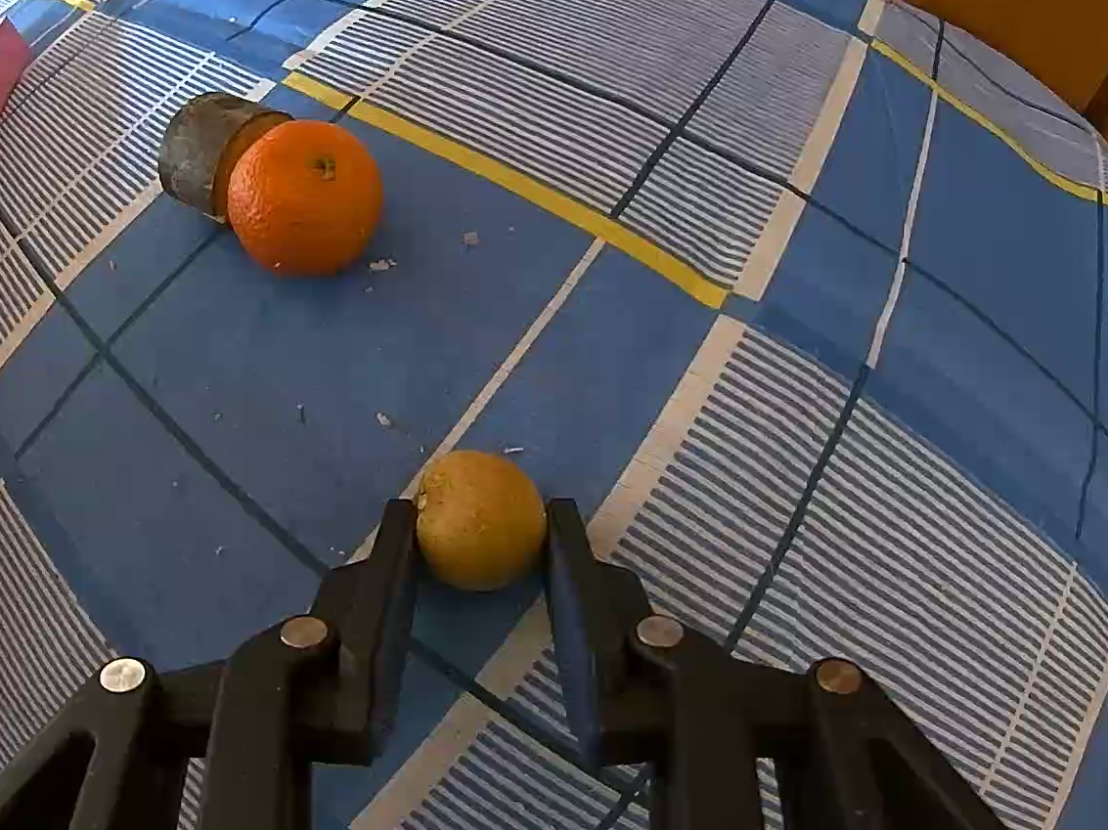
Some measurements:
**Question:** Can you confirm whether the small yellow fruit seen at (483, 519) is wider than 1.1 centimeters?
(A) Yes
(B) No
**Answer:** (A) Yes

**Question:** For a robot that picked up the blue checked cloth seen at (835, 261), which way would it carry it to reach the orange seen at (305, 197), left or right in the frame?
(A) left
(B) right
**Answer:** (A) left

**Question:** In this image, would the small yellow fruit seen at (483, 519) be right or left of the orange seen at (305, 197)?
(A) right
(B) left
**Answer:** (A) right

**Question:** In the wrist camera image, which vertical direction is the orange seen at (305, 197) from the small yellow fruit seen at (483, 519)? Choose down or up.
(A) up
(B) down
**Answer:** (A) up

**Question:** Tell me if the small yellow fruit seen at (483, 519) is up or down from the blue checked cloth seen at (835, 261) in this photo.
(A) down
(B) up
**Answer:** (A) down

